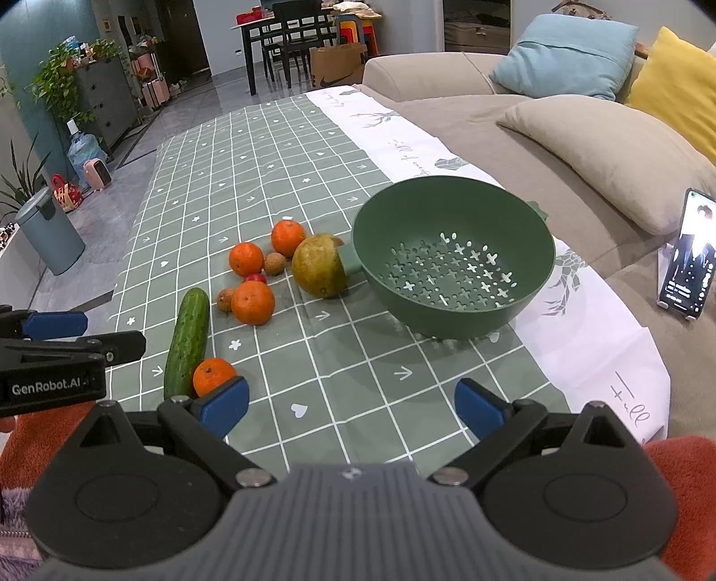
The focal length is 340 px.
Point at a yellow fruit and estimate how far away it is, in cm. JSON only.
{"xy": [317, 267], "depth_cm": 32.5}
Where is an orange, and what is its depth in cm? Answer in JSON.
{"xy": [252, 301], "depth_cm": 32.4}
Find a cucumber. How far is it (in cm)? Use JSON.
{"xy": [187, 347], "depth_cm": 29.8}
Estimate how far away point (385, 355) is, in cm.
30.8
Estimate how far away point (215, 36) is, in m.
3.23
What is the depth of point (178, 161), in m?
0.70
